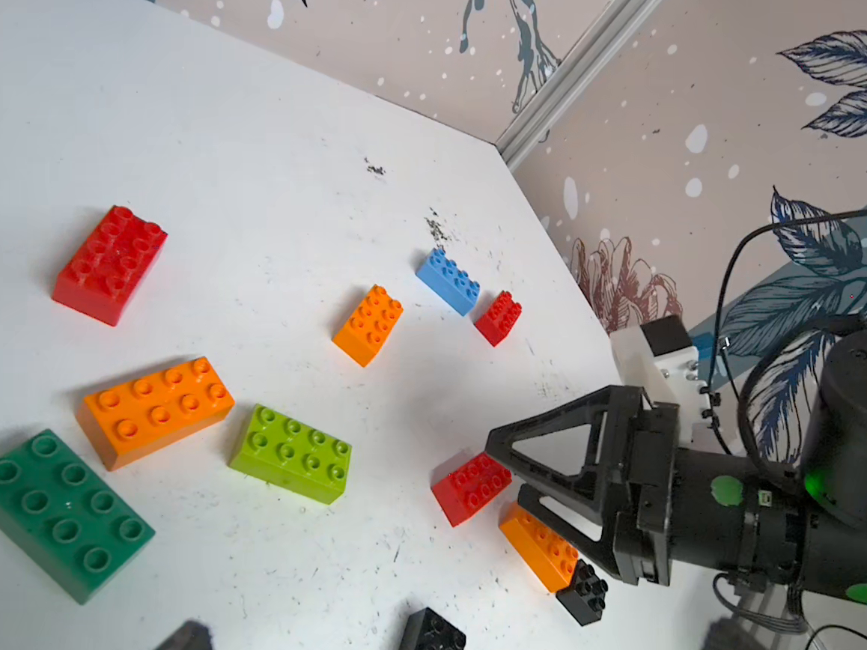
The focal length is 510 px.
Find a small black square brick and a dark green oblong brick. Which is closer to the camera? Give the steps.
Small black square brick: at (583, 591), depth ~ 38.5 cm
Dark green oblong brick: at (59, 513), depth ~ 20.7 cm
Depths: 20.7 < 38.5
Answer: dark green oblong brick
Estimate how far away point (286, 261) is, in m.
0.40
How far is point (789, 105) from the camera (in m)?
0.62
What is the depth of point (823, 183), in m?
0.60
